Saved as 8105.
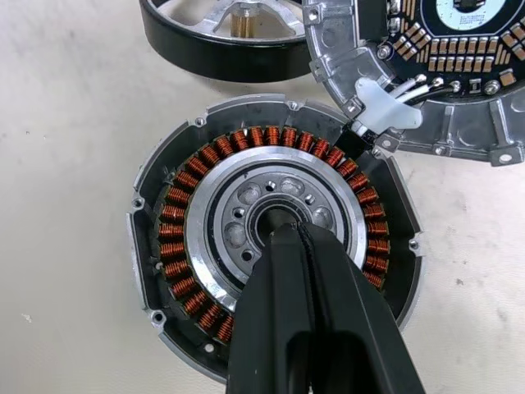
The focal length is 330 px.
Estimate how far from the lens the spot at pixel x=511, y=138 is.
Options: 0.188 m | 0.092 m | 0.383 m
0.092 m
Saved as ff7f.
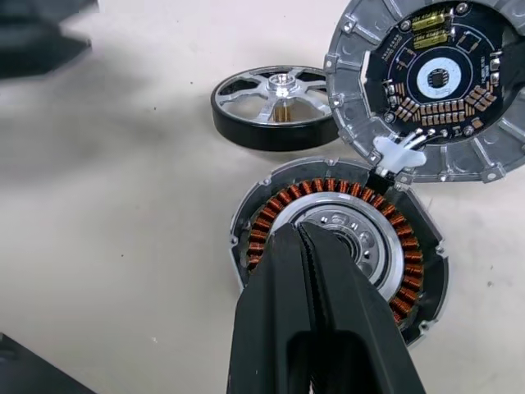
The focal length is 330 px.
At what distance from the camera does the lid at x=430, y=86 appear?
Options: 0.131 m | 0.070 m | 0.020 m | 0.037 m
0.131 m
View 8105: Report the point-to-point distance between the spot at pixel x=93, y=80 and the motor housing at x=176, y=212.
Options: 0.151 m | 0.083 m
0.083 m
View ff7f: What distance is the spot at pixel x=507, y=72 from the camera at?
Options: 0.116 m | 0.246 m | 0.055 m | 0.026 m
0.116 m
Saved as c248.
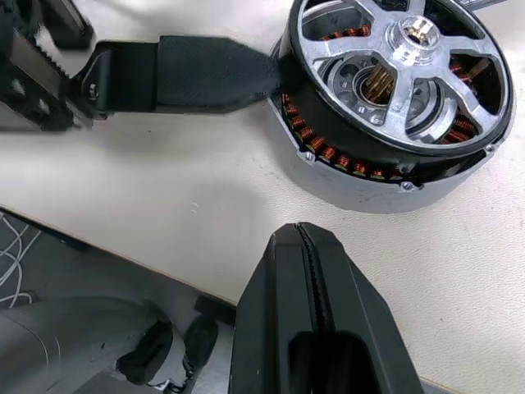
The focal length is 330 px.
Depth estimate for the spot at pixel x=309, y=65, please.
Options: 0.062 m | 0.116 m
0.116 m
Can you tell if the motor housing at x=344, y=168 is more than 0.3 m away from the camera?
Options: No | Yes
No
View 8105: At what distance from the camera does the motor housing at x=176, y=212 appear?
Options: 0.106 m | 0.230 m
0.106 m
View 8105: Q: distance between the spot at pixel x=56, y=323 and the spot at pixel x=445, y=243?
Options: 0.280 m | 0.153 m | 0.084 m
0.153 m
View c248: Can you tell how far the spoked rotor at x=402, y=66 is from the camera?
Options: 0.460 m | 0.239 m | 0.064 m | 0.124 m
0.124 m
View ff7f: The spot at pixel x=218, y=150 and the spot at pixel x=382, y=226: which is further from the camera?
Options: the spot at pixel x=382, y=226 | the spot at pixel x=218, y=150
the spot at pixel x=218, y=150
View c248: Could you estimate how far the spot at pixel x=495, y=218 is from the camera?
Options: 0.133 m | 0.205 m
0.133 m
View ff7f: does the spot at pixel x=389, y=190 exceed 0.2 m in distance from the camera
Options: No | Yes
No
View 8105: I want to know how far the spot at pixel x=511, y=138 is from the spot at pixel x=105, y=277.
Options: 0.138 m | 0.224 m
0.138 m
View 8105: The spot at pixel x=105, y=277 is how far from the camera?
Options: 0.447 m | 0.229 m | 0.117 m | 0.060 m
0.117 m
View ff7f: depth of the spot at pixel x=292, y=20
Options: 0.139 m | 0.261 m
0.261 m
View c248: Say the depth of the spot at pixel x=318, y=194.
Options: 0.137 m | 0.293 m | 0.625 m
0.137 m
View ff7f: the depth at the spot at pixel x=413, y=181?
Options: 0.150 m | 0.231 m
0.150 m
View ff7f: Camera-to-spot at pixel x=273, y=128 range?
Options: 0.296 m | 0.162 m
0.162 m
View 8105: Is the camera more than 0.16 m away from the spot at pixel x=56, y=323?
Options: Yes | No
No
